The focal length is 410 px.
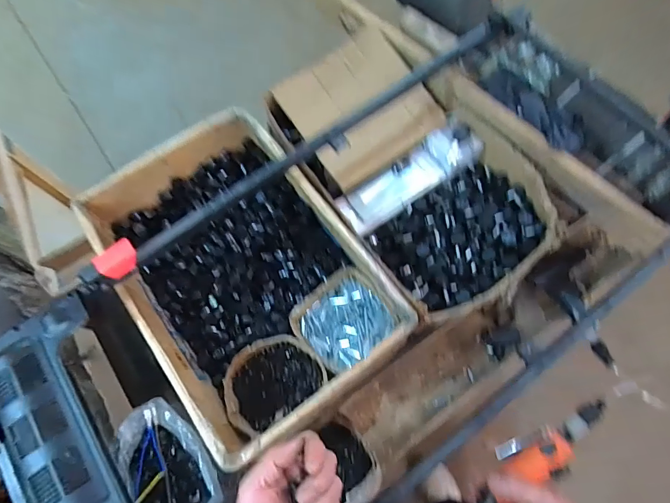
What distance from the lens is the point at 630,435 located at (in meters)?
1.025

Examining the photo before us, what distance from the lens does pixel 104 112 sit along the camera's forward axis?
1.831 m

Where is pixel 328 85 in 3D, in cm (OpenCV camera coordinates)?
(-1.2, -34.2, 83.7)

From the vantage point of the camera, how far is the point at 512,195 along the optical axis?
0.765 meters

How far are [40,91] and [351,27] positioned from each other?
1.699 m

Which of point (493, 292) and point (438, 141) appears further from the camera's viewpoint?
point (438, 141)

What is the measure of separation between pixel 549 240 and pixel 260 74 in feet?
6.025

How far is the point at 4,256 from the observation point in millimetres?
704

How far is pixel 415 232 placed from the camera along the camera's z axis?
76.7cm

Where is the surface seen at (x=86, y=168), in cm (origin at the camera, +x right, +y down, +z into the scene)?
(-97.1, -32.5, 163.5)

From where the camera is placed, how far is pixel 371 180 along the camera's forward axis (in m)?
0.815

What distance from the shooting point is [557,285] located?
0.789m

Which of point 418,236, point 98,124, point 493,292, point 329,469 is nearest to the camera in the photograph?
point 329,469

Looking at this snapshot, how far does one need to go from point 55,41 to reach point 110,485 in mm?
2170

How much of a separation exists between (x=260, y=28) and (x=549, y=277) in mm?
1896

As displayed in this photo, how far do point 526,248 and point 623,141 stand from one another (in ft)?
0.819

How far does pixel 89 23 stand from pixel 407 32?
170.3cm

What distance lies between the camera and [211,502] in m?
0.537

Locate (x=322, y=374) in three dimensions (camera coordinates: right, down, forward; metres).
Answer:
(-0.020, 0.204, 0.676)

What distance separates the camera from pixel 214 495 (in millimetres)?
538

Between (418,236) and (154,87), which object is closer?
(418,236)

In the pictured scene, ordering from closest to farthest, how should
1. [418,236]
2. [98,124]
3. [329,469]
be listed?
[329,469] → [418,236] → [98,124]

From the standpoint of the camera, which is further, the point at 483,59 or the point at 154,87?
the point at 154,87
